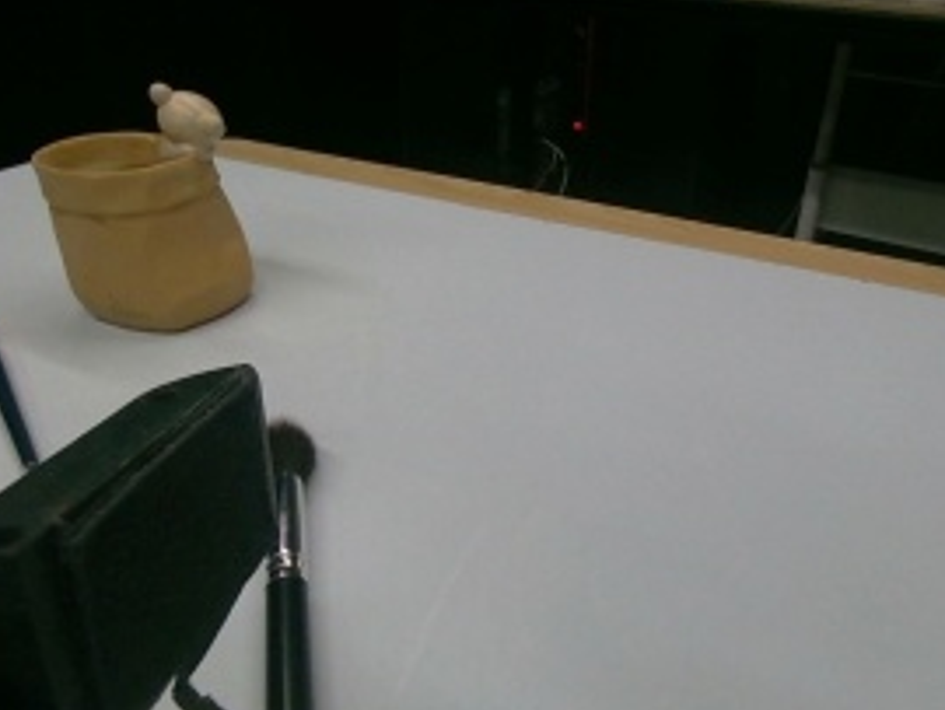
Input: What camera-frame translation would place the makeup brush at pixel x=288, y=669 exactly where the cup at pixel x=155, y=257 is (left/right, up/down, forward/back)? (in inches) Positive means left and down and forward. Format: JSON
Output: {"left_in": 4.6, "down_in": -5.1, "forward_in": 5.9}
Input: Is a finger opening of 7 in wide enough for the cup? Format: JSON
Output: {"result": true}
